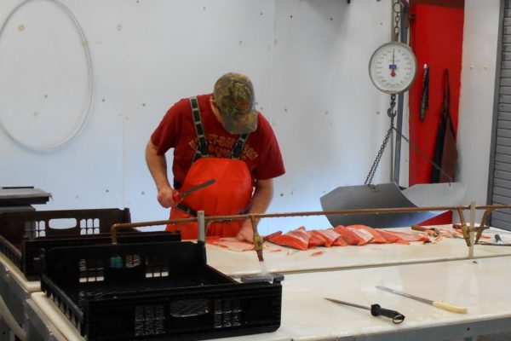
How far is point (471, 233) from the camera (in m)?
2.900
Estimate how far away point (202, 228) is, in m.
2.525
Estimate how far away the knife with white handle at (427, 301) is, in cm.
205.6
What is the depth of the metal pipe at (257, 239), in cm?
261.9
